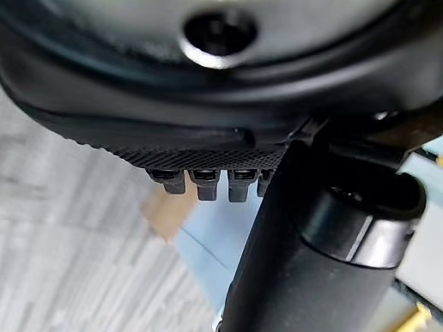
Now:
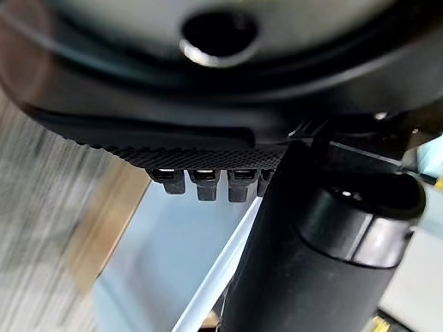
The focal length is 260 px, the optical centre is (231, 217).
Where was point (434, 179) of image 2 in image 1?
[435, 156]
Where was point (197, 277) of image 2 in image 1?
hidden
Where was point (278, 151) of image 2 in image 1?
on the gripper
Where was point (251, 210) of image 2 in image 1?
hidden
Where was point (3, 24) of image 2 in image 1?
on the gripper
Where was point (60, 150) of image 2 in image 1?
hidden
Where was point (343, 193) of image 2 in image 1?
on the gripper
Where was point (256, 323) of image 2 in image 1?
on the gripper
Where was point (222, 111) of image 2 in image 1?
on the gripper
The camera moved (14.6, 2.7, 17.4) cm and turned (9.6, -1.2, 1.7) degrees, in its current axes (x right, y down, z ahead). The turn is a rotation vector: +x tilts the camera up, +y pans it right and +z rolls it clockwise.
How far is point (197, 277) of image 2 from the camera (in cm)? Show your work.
In image 1: hidden, so can't triangulate
Estimated depth ≈ 35.1 cm
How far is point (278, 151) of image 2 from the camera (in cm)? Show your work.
In image 1: it moves with the camera, so can't triangulate
Estimated depth ≈ 7.0 cm
